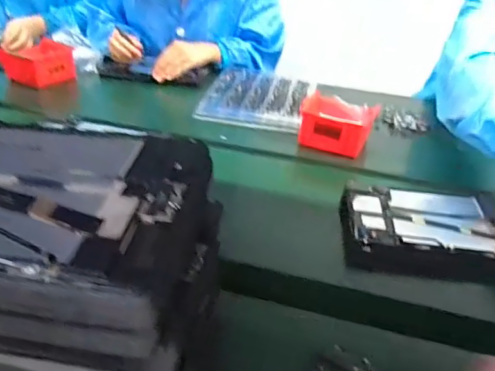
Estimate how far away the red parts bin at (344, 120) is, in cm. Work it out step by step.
Edges: (300, 110), (373, 127)
Actual size ≈ 13.8 cm
Apparent size = √((373 − 300)² + (127 − 110)²) = 75 px
Focal length ≈ 460 px
Distance from the camera = focal length × actual size / apparent size = 460 × 13.8 / 75 = 84.6 cm
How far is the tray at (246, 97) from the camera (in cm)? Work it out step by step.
Edges: (196, 105), (300, 122)
Actual size ≈ 22.9 cm
Apparent size = √((300 − 196)² + (122 − 105)²) = 105 px
Distance from the camera = focal length × actual size / apparent size = 460 × 22.9 / 105 = 100.3 cm
